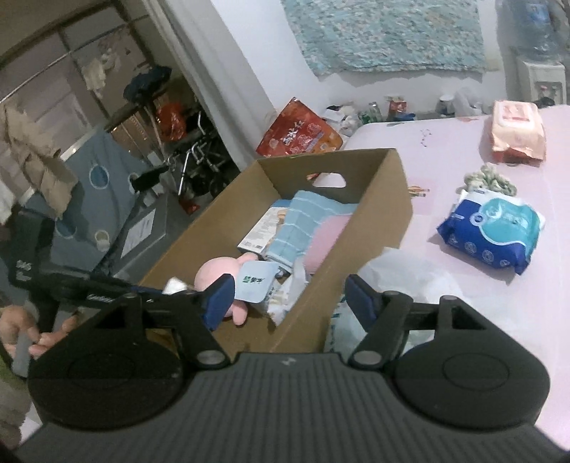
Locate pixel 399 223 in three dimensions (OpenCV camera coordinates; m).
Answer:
(0.148, 0.012, 0.344)

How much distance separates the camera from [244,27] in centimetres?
129.0

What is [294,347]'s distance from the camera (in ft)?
0.675

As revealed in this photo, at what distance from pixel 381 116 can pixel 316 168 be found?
4.959ft

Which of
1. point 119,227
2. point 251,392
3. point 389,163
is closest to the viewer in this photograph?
point 251,392

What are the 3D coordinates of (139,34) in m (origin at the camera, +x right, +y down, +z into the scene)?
(-1.706, -2.027, 2.072)

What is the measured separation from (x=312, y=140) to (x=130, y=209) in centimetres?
183.3

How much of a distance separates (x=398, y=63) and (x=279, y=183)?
1426 millimetres

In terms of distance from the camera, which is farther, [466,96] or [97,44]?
[97,44]

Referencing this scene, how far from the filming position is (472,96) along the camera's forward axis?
49.02 inches

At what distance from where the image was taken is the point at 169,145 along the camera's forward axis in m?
2.092

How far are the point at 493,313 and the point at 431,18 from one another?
1601 millimetres

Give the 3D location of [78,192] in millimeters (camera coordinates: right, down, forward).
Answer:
(-1911, -198, 1795)

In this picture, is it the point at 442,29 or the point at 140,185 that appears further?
the point at 140,185

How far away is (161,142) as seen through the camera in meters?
2.189

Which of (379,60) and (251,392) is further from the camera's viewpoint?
(379,60)

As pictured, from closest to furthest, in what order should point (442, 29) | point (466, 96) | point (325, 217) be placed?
1. point (325, 217)
2. point (442, 29)
3. point (466, 96)

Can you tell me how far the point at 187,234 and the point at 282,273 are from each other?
17.8cm

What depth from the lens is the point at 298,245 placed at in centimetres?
40.5

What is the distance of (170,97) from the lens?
214.2cm

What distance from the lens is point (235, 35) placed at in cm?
125.5

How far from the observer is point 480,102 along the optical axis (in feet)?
3.954

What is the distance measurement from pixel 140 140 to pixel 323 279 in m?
2.720
